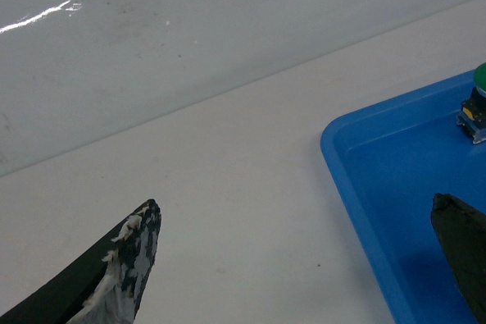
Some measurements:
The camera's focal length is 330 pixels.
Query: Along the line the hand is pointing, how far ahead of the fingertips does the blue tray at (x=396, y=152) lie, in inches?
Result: 8.1 in
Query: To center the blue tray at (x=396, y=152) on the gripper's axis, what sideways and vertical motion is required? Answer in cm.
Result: Right: 12.1 cm / down: 11.7 cm
